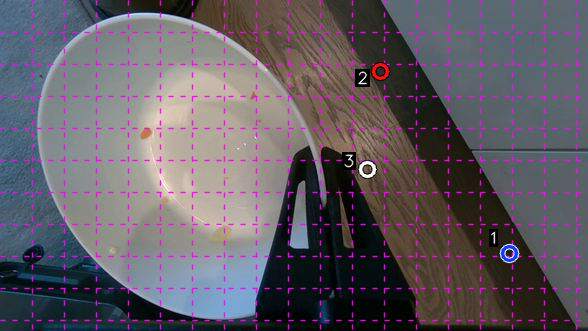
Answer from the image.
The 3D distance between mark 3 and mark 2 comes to 20.2 centimetres.
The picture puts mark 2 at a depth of 60.6 centimetres.
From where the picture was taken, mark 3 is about 61.5 centimetres away.
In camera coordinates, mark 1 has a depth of 62.1 centimetres.
